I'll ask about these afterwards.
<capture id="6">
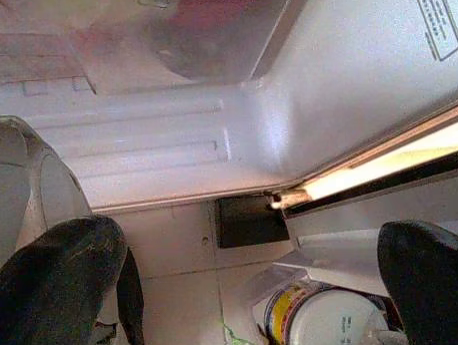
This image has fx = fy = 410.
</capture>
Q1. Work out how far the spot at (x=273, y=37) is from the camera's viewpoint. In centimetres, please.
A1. 38.0 centimeters.

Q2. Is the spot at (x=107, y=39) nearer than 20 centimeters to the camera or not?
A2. Nope.

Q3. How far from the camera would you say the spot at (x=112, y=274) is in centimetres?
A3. 10.0 centimeters.

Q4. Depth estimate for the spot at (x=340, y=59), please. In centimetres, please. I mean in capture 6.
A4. 30.4 centimeters.

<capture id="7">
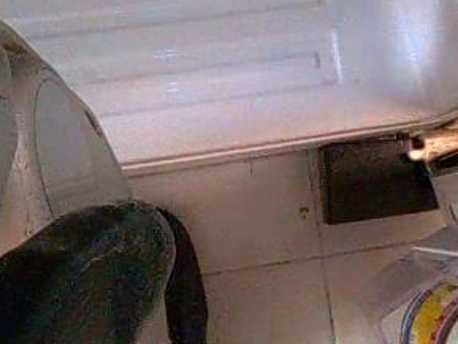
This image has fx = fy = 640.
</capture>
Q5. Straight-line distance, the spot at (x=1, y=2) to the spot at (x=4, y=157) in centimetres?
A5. 34.1 centimeters.

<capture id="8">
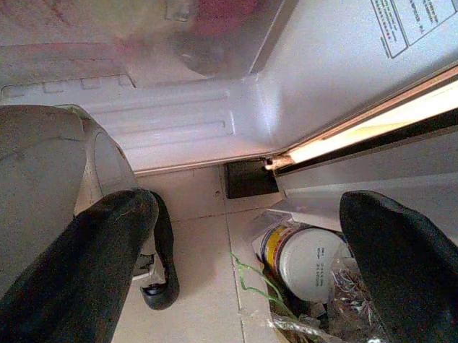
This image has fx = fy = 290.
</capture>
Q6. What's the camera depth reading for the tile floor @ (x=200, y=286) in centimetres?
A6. 59.4 centimeters.

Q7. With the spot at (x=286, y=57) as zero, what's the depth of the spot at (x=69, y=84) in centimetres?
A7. 7.0 centimeters.

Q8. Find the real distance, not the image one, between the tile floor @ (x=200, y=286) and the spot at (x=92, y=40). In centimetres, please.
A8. 47.7 centimeters.

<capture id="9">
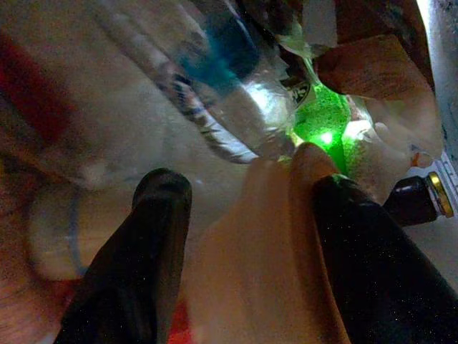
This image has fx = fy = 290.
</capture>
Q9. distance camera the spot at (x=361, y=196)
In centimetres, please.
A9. 7.9 centimeters.

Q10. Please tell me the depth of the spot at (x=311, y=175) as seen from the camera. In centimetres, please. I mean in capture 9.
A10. 9.8 centimeters.

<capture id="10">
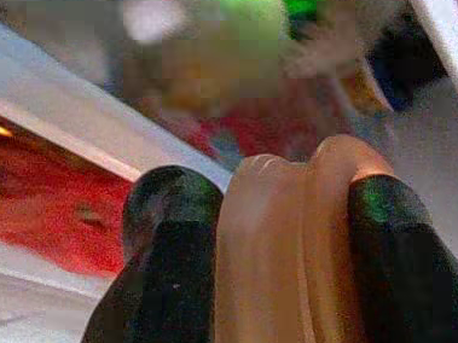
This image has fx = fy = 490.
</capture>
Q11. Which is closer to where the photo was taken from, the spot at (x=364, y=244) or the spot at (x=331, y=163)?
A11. The spot at (x=364, y=244).

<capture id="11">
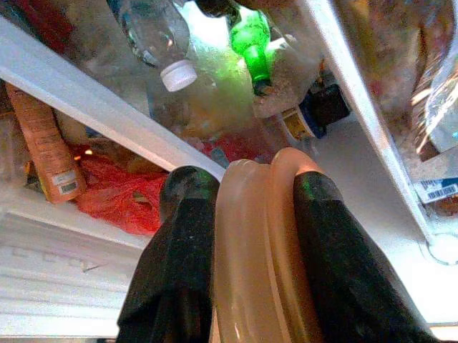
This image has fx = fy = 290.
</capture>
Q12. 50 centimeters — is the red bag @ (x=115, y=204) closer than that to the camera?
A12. Yep.

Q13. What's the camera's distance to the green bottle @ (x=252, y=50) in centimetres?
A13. 49.2 centimeters.

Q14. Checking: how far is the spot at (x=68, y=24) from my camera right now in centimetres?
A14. 30.3 centimeters.

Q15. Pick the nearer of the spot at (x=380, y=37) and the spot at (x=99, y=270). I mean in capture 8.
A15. The spot at (x=99, y=270).

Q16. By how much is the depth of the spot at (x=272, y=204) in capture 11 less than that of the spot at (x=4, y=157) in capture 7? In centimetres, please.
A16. 7.7 centimeters.

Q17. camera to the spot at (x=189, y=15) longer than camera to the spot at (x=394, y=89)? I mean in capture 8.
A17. Yep.

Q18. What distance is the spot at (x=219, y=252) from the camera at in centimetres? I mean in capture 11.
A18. 7.4 centimeters.

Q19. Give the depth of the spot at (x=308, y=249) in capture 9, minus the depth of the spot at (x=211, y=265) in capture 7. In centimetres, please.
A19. -51.8 centimeters.

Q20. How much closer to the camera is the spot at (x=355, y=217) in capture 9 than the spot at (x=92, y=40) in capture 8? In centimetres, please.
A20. 25.2 centimeters.

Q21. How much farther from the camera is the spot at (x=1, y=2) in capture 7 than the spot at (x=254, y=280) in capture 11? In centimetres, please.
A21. 39.2 centimeters.

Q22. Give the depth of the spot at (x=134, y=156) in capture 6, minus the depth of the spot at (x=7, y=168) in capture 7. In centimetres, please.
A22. 29.7 centimeters.

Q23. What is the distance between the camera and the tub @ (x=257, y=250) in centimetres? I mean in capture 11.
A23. 7.1 centimeters.

